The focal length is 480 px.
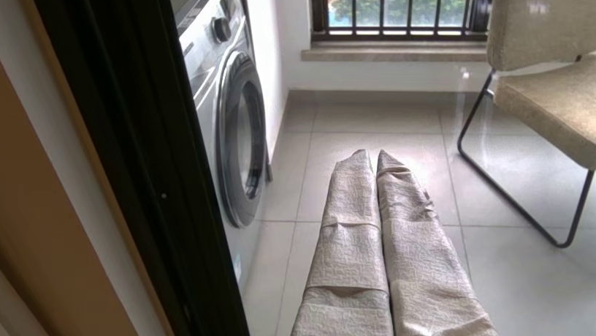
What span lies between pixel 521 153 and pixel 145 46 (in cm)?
163.5

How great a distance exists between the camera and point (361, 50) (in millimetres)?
2089

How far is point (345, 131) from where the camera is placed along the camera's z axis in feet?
6.74

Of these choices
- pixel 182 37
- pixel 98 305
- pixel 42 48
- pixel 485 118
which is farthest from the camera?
pixel 485 118

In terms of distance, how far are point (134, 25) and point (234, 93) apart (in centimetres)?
58.3

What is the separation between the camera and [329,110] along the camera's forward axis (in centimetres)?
217.9

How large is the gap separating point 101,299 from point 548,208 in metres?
1.50

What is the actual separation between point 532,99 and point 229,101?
0.98m

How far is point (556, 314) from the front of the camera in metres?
1.32

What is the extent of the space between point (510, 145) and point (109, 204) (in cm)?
165.2

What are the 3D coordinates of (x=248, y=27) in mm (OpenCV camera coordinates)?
(-149, -433, 1534)

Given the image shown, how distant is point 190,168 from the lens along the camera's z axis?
0.75 m

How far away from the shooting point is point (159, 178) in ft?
2.52

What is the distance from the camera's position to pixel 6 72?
533 millimetres

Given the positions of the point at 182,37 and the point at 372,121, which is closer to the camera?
the point at 182,37

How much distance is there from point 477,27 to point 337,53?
63.5cm

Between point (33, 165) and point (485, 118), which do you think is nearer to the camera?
point (33, 165)

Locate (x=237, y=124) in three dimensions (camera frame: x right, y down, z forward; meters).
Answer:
(-0.147, -0.105, 1.214)

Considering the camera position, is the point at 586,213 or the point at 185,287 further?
the point at 586,213

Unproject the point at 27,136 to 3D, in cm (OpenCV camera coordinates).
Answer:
(-31.1, -3.5, 57.6)

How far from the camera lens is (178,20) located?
1.05m

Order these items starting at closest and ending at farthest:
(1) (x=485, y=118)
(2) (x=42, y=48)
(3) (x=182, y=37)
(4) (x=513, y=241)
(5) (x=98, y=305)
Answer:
1. (2) (x=42, y=48)
2. (5) (x=98, y=305)
3. (3) (x=182, y=37)
4. (4) (x=513, y=241)
5. (1) (x=485, y=118)

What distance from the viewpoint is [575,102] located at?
4.921 feet
